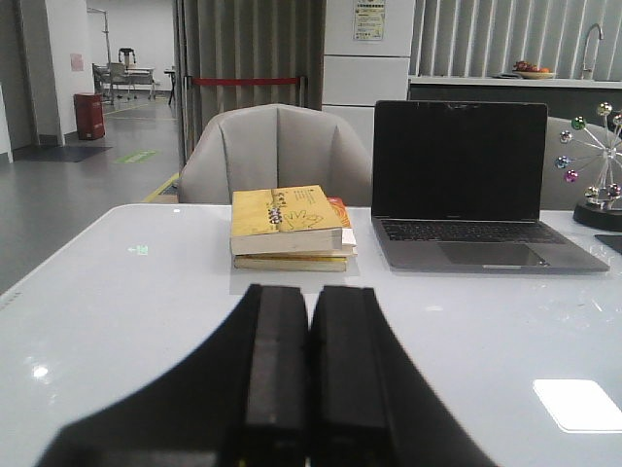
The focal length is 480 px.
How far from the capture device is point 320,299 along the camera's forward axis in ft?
0.356

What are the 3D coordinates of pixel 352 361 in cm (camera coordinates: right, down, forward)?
(0.7, 2.7, 8.6)

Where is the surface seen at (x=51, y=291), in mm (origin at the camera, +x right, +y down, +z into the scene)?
(-317, 97, 587)

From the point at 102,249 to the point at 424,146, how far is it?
550mm

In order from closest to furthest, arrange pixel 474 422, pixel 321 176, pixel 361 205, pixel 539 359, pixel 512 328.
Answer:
pixel 474 422, pixel 539 359, pixel 512 328, pixel 361 205, pixel 321 176

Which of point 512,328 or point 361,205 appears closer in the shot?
point 512,328

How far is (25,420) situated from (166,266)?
0.303m

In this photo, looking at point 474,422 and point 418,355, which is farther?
point 418,355

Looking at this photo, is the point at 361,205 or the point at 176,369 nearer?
the point at 176,369

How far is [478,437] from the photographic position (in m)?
0.367

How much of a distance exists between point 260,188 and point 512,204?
0.608 m

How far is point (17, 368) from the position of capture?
17.32 inches

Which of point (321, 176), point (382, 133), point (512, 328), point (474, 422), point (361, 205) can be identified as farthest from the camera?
point (321, 176)

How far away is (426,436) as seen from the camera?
0.229ft

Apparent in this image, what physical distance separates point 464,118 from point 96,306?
2.107ft

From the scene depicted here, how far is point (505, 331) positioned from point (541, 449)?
16.9 cm

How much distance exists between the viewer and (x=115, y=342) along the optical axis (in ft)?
1.583

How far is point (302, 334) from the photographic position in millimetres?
96

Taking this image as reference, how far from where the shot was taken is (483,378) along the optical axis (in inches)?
17.11

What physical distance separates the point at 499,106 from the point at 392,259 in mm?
359

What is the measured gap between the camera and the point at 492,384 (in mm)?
427

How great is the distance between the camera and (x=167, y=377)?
0.253ft

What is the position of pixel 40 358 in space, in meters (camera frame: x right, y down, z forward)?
(-0.257, 0.139, 0.455)
